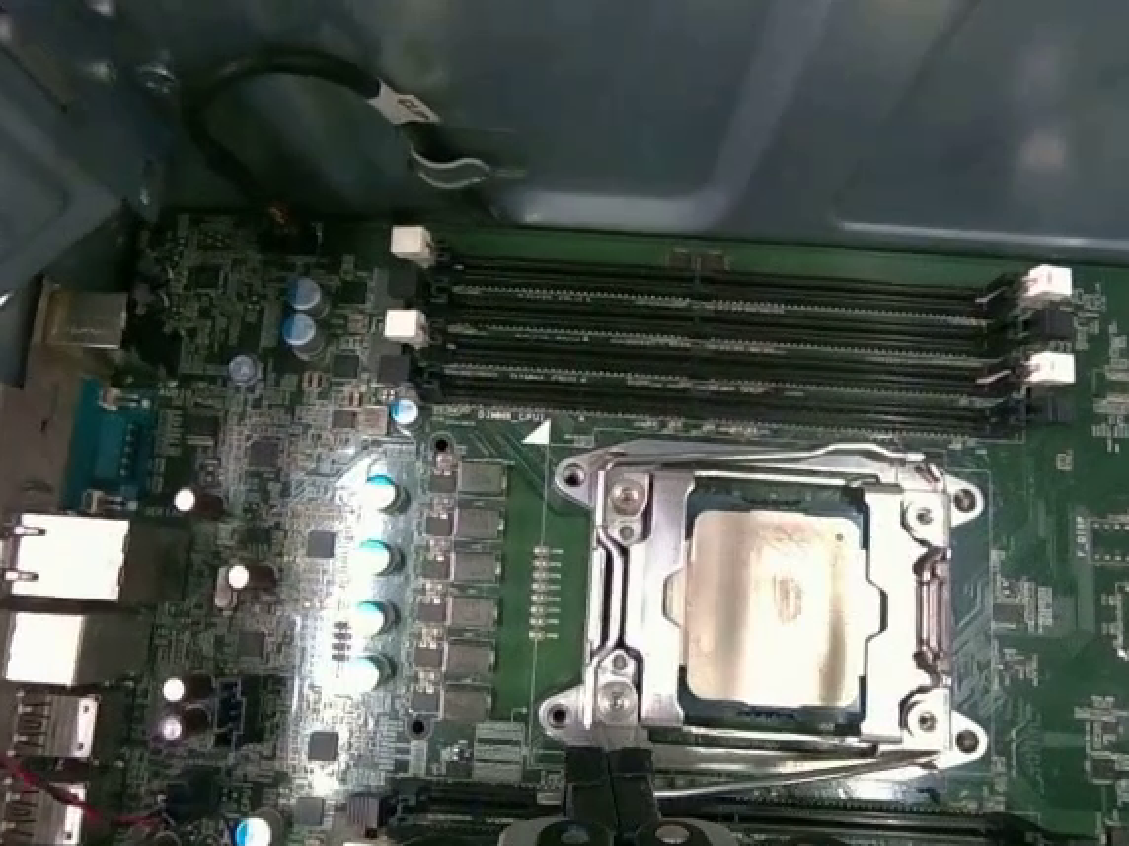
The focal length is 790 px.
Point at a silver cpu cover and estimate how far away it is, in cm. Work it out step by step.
Position in the image: (794, 602)
Opposite edges: (589, 604), (948, 610)
Size in pixels = √((948 − 589)² + (610 − 604)²) = 359 px
Real size ≈ 8.2 cm
Depth = focal length × real size / size in pixels = 790 × 8.2 / 359 = 18.0 cm
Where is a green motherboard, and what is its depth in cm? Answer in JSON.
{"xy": [1070, 669], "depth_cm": 18.2}
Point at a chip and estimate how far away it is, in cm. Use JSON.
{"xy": [320, 744], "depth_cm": 17.8}
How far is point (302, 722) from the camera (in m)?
0.179
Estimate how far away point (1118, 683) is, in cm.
18.2
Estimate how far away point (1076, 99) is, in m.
0.140
